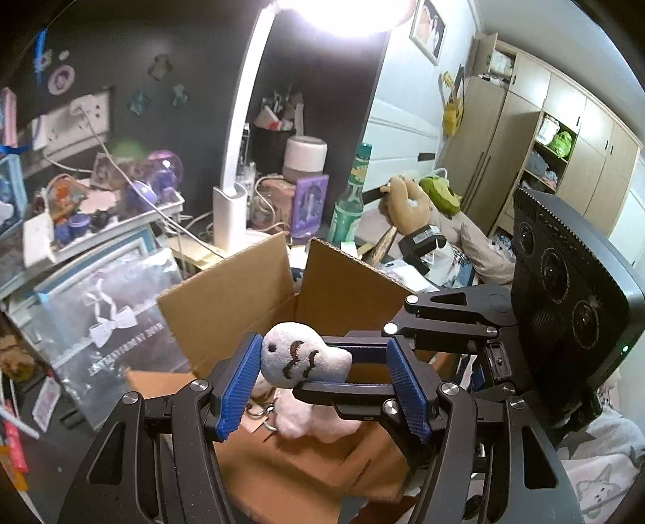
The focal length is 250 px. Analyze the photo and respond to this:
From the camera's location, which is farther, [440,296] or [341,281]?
[341,281]

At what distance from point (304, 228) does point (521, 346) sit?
1.626 feet

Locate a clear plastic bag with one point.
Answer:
(109, 314)

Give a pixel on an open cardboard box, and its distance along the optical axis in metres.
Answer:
(225, 310), 0.191 metres

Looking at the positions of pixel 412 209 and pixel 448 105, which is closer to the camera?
pixel 412 209

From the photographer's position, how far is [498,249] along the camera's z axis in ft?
4.466

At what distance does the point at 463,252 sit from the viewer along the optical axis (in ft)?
4.254

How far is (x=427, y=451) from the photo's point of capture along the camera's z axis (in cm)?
7.5

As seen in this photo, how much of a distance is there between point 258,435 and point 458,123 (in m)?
2.581

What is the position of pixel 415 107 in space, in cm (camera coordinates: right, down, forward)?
(53.2, -95.2, 110.2)

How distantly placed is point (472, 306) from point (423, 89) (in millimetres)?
1544

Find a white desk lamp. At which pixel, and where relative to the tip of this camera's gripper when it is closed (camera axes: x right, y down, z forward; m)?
(231,217), offset (-0.148, -0.130, 0.257)

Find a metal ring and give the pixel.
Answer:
[258,409]

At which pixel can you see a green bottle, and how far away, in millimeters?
(350,197), 404 millimeters

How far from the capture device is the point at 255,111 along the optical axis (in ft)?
1.502

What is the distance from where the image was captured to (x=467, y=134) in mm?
1813

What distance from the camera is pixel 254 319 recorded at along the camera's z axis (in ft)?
0.731

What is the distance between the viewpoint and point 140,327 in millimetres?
240

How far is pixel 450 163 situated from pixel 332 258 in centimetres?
251.6

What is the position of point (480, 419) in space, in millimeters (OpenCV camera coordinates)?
(54, 49, 61)

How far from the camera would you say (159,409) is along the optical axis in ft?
0.208
